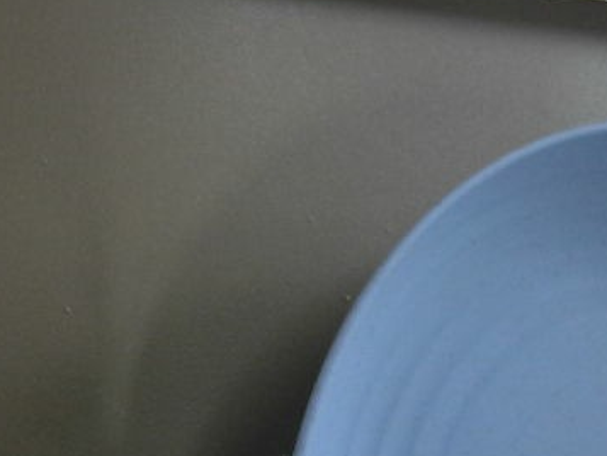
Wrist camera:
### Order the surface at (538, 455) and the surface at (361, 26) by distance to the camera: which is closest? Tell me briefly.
The nearer one is the surface at (538, 455).

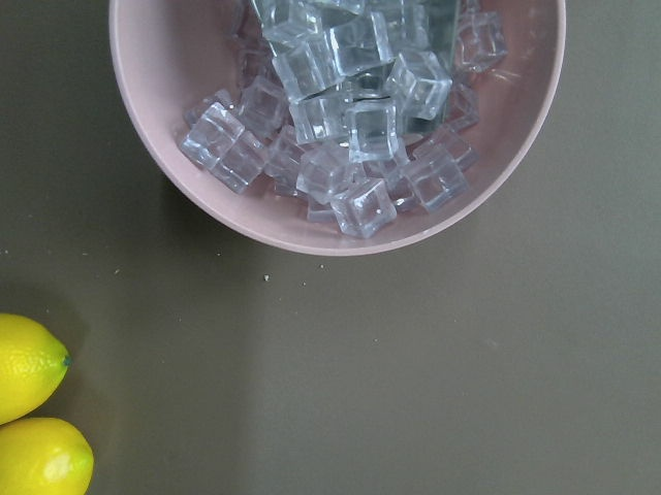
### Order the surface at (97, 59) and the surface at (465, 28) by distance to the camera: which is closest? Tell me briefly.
The nearer one is the surface at (465, 28).

